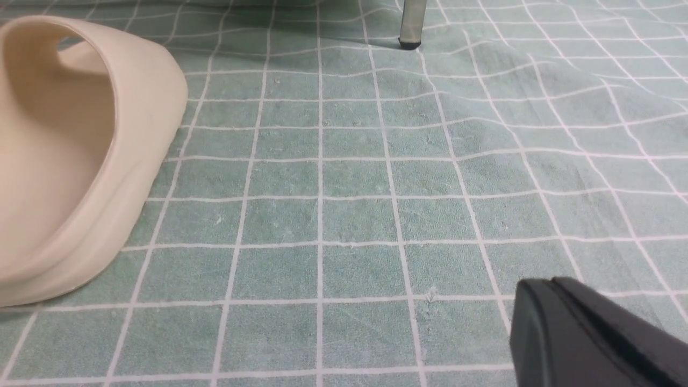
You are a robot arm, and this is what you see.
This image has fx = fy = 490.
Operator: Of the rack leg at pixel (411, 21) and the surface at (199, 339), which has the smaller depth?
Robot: The surface at (199, 339).
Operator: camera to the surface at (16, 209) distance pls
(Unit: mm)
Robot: 280 mm.
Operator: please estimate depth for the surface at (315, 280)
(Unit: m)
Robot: 0.271 m.
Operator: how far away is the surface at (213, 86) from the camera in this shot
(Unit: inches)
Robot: 16.2 in.
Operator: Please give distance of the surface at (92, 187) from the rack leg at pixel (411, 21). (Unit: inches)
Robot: 12.5 in.
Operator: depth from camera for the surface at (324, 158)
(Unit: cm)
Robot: 34.8 cm.
